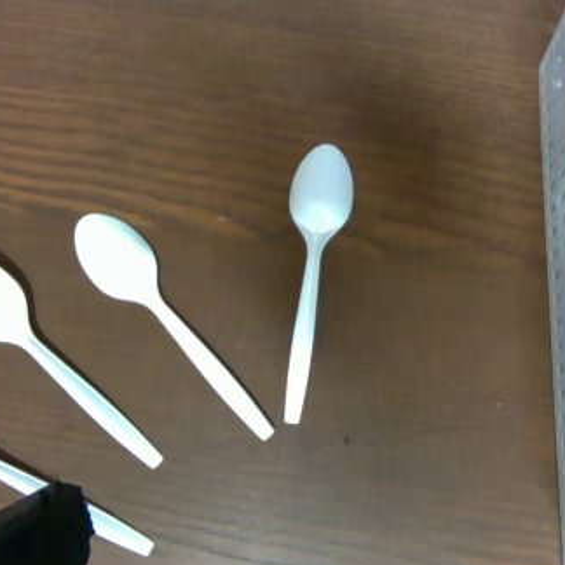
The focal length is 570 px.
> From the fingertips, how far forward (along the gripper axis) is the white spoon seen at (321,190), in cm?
26.5
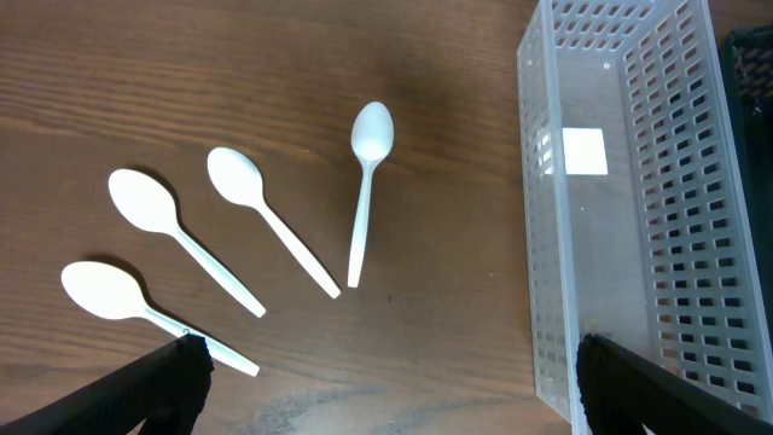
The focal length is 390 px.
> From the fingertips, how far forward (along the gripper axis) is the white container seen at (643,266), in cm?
21.8
